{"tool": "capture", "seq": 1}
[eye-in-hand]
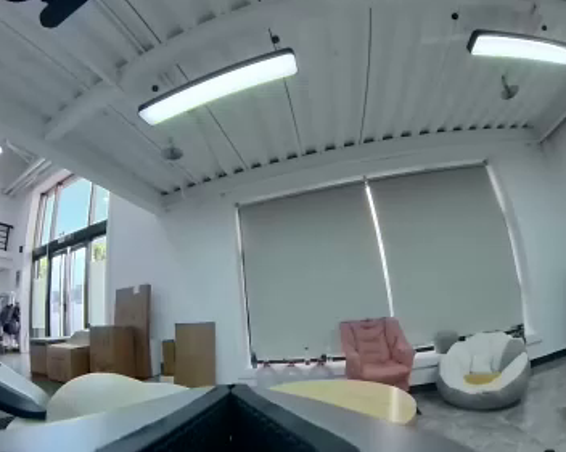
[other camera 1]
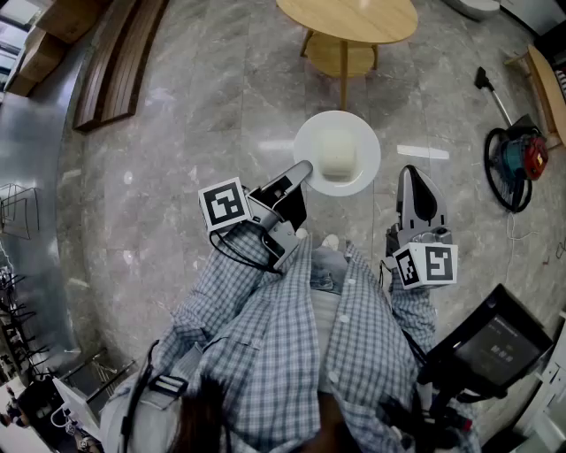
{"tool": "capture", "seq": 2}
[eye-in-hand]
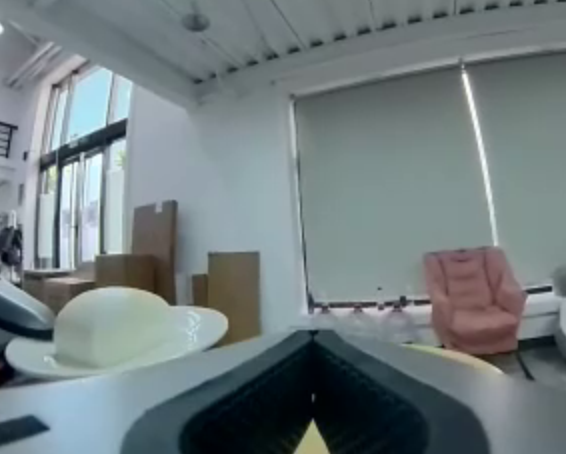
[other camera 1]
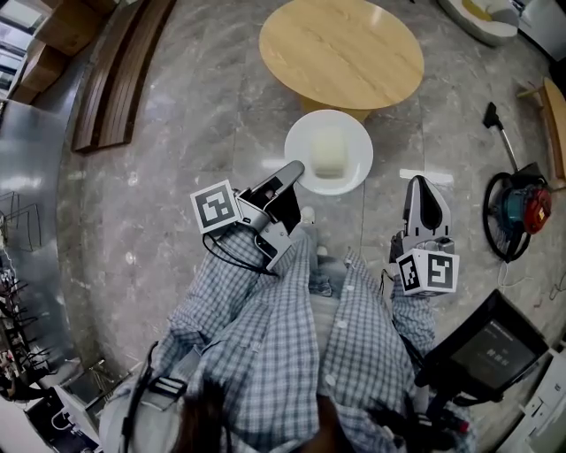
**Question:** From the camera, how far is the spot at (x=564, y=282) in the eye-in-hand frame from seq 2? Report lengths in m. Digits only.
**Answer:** 1.44

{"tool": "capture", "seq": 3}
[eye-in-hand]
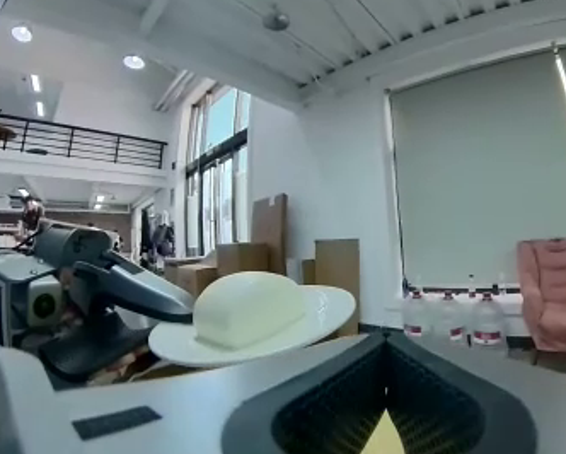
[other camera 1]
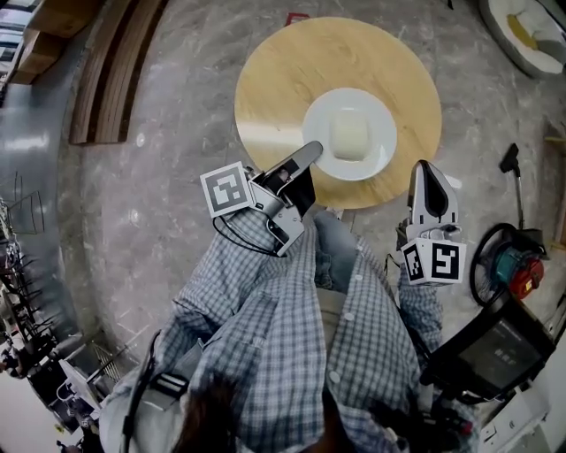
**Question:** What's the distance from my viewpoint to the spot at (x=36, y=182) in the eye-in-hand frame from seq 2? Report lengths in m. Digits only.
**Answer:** 3.40

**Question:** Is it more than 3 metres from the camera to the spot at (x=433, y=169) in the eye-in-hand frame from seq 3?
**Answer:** Nope

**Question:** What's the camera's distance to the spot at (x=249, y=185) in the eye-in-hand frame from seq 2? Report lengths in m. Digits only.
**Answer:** 2.41

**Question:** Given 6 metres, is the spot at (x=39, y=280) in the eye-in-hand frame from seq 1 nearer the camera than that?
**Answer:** Yep

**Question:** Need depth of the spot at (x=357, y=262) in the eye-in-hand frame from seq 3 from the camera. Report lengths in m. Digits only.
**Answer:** 2.45

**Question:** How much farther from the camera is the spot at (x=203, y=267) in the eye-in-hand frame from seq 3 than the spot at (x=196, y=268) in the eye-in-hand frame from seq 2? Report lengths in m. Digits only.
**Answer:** 0.45

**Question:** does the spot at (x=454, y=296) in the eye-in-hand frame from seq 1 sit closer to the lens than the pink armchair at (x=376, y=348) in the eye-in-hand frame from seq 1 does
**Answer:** Nope

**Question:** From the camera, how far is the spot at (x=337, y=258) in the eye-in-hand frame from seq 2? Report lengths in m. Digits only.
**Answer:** 2.21

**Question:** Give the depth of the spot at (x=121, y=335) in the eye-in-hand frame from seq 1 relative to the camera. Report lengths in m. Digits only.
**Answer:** 1.89

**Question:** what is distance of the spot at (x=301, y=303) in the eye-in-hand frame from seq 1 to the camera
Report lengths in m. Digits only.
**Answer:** 2.10

